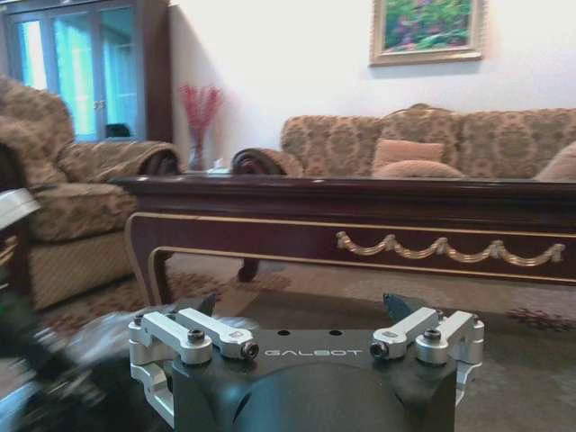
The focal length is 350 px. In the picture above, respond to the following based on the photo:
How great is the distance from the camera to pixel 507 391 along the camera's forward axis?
0.858 metres

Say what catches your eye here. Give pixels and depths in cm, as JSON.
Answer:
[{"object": "table", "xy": [378, 202], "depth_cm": 79.4}]

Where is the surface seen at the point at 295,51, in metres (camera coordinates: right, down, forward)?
(0.104, -1.394, 2.940)

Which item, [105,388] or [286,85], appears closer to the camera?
[105,388]

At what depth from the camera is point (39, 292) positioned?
1.215m

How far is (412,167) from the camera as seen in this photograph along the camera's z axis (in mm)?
1950

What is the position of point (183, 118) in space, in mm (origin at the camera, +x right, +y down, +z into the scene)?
(-942, -941, 3315)

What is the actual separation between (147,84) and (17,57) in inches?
56.09

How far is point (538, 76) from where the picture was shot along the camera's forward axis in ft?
8.064

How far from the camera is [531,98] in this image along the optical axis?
2484mm

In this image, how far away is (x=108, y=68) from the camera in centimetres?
307.0

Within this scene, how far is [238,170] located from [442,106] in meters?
1.654

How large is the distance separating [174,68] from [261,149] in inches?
66.68

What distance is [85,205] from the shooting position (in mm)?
1299

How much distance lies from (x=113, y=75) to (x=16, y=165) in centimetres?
237.4

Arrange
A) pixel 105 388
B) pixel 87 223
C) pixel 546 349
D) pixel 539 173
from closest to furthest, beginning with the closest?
pixel 105 388 < pixel 546 349 < pixel 87 223 < pixel 539 173

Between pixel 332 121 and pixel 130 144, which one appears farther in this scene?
pixel 332 121

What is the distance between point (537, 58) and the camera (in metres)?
2.448
